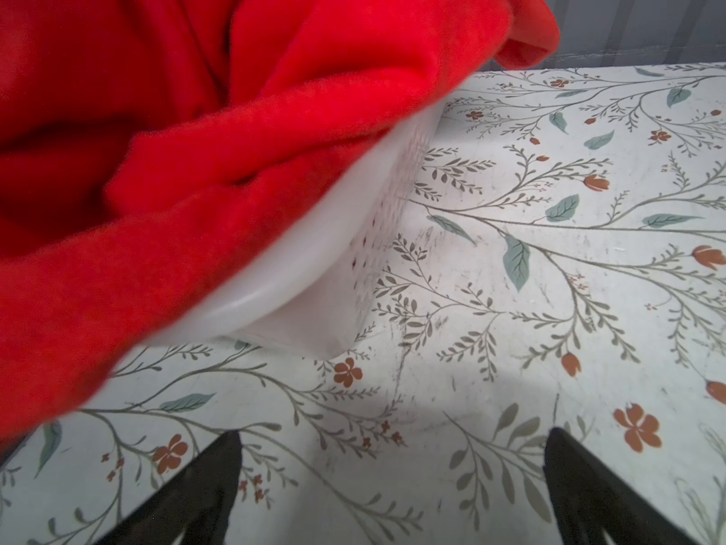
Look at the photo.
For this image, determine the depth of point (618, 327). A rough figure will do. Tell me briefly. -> The camera is 5 inches from point (618, 327).
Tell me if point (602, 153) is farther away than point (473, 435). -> Yes.
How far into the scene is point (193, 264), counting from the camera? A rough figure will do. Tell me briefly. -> Roughly 2 inches.
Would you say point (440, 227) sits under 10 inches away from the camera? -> Yes.
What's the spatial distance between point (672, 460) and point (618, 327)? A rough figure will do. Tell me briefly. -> Best guess: 2 inches.
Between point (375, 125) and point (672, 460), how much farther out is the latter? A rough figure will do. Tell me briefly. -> Roughly 2 inches.
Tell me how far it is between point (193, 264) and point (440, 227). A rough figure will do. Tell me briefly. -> Around 7 inches.
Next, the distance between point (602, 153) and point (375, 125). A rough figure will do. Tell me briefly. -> Close to 9 inches.
